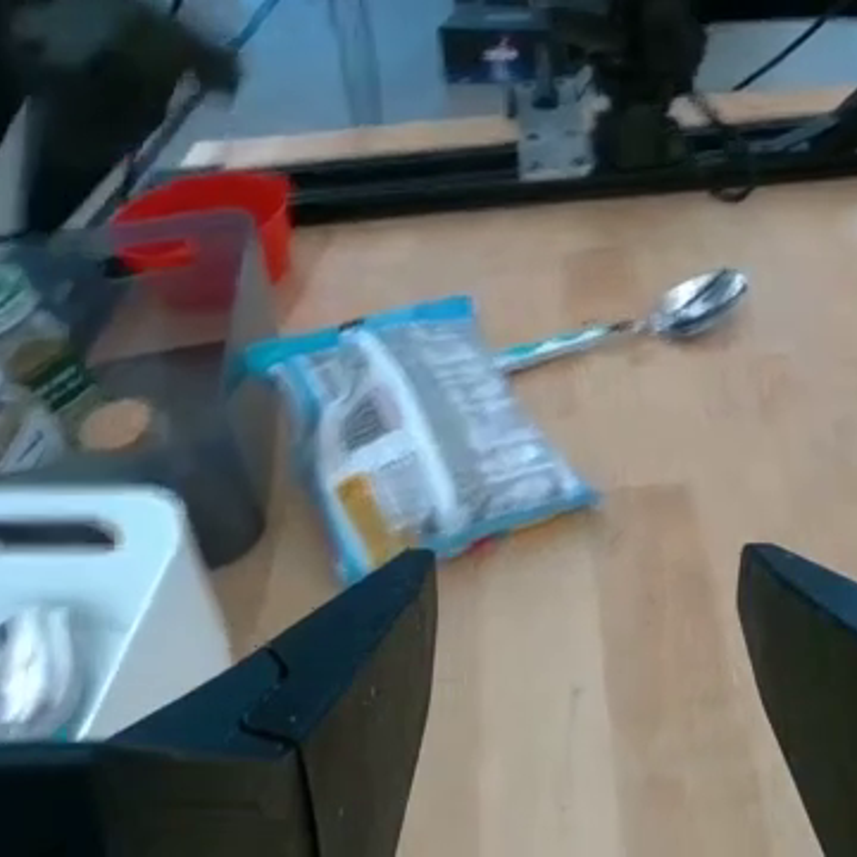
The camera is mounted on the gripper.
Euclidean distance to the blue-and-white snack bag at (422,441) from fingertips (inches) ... 9.0
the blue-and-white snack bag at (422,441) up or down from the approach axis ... down
